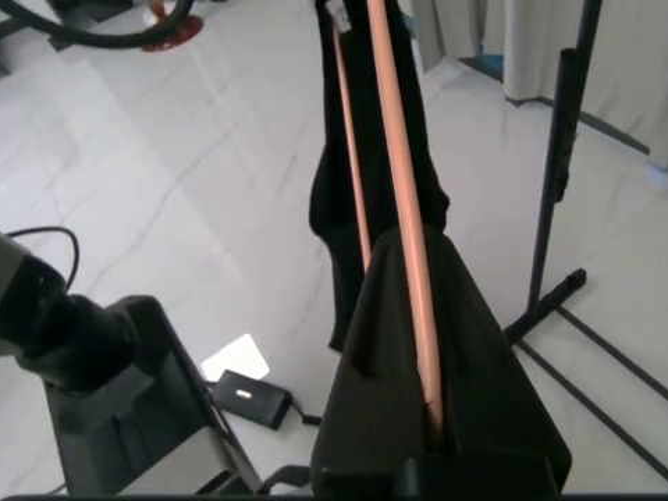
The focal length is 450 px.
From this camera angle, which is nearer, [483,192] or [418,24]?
[483,192]

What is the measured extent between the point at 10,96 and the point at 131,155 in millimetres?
1342

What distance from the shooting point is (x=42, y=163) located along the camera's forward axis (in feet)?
7.368

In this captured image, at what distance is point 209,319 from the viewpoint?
1412mm

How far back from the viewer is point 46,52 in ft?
10.212

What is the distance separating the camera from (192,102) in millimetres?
2230

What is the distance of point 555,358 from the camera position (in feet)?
3.544

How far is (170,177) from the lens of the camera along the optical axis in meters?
1.908

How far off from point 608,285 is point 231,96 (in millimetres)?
1789

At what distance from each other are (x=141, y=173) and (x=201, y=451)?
5.864ft

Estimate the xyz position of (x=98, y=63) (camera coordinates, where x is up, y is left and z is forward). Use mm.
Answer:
(1120, 1402, 2794)

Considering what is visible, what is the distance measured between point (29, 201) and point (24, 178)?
8.09 inches

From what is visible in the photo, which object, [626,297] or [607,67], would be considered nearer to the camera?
[626,297]

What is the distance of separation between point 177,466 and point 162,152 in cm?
184.7

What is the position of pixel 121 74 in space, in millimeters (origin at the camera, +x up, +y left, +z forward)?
(990, 1184, 2618)

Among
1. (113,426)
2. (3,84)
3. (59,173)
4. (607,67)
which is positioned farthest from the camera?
(3,84)

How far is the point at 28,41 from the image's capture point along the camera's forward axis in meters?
3.325

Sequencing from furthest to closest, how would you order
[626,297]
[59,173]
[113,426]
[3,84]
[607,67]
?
[3,84], [59,173], [607,67], [626,297], [113,426]

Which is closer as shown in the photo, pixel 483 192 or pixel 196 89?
pixel 483 192

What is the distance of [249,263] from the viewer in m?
1.515

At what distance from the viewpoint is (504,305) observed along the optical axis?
1.196 meters

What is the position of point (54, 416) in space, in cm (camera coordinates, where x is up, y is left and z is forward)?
(-16.6, 27.7, 47.0)

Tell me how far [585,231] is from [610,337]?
33.6 centimetres
